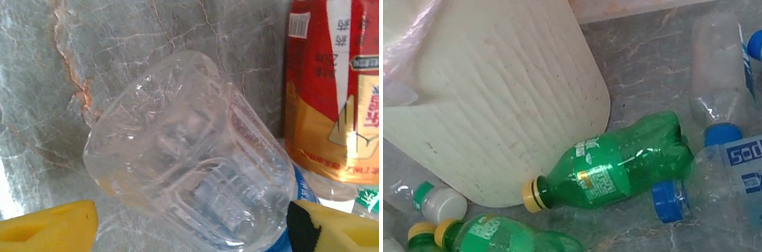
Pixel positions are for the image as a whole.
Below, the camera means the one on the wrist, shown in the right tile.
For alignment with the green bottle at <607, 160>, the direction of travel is right.
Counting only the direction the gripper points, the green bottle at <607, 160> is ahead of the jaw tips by 0.217 metres.
